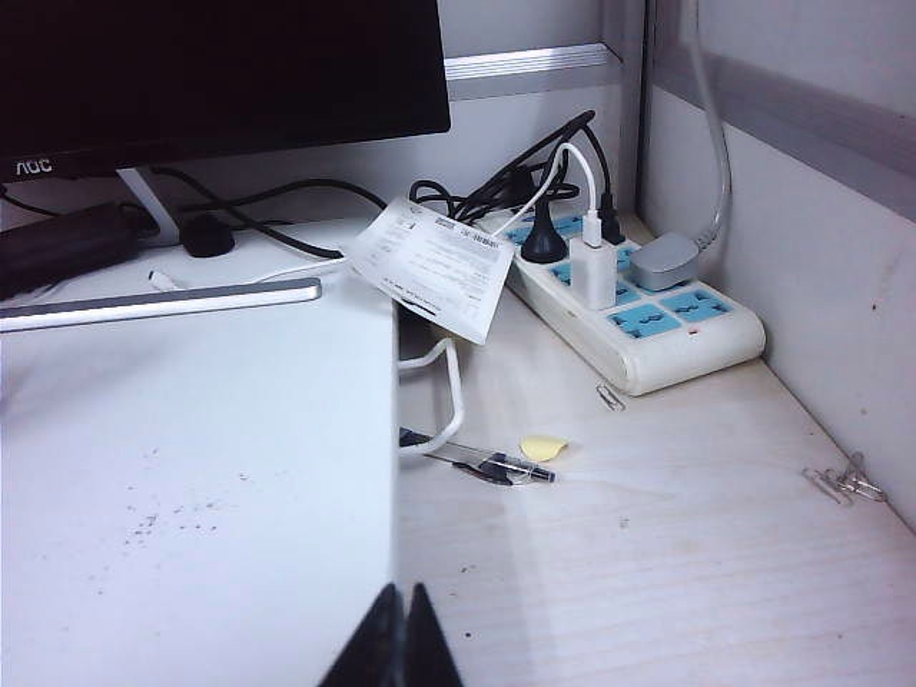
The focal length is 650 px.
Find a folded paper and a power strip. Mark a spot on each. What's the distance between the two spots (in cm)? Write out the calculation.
Folded paper: pixel (428, 265), depth ≈ 44.8 cm
Power strip: pixel (630, 294), depth ≈ 45.2 cm
Gap in the image plane ≈ 14.1 cm
Depth gap = 45.2 - 44.8 = 0.4 cm
Total distance = √(gap in the image plane² + depth gap²) = √(14.1² + 0.4²) = 14.1 cm
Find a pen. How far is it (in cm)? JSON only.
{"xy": [487, 464], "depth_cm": 36.0}
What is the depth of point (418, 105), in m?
0.419
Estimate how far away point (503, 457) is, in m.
0.365
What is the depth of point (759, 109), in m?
0.404
